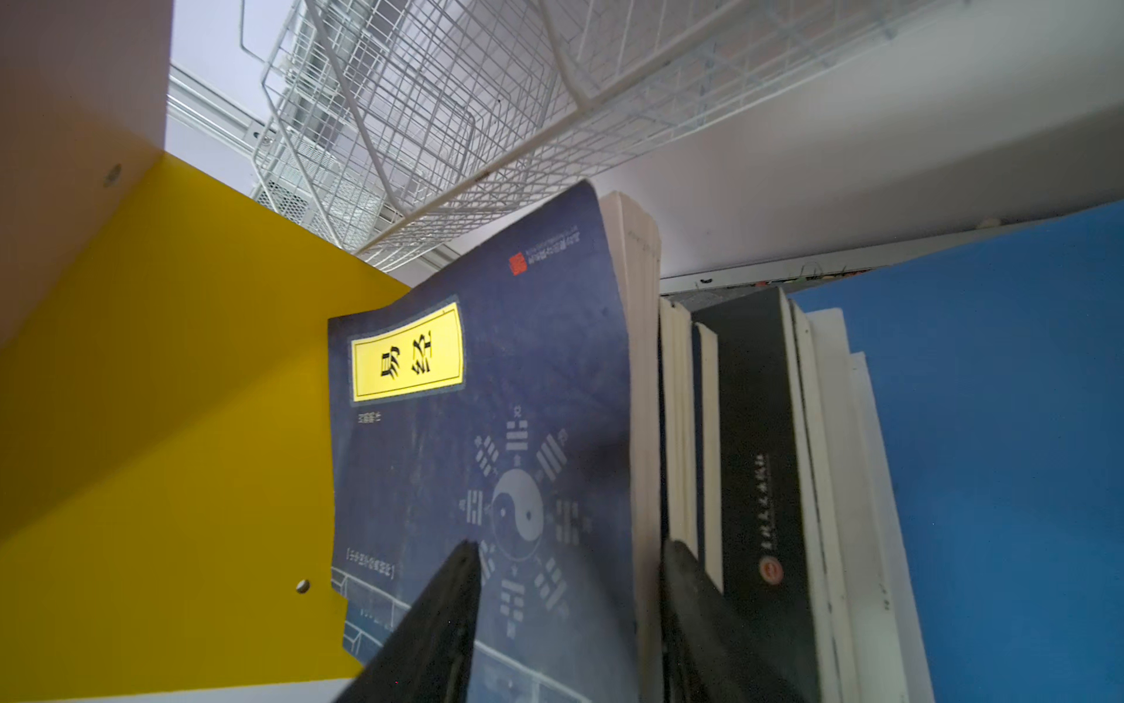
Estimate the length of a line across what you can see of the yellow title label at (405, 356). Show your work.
True span ≈ 2.7 cm
Opposite edges: (400, 327), (412, 392)
Span in the image = sqrt((412 - 400)^2 + (392 - 327)^2) = 66 px
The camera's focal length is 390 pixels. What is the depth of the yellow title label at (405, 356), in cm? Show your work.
Distance from the camera = focal length * true span / span in the image = 390 * 2.7 / 66 = 16.0 cm
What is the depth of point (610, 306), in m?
0.095
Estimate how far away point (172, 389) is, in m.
0.173
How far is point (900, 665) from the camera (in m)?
0.105
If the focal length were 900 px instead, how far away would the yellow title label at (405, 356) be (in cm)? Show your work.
Distance from the camera = focal length * true span / span in the image = 900 * 2.7 / 66 = 36.8 cm
